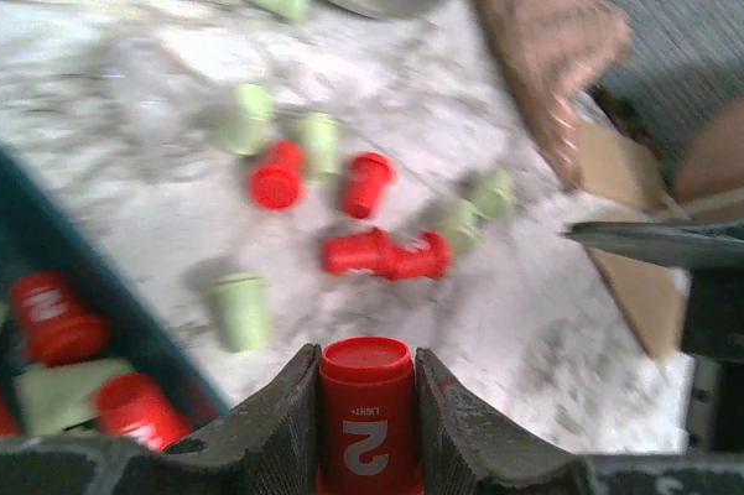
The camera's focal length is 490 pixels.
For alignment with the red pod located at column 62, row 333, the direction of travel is left.
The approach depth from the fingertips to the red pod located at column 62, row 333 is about 5 centimetres.
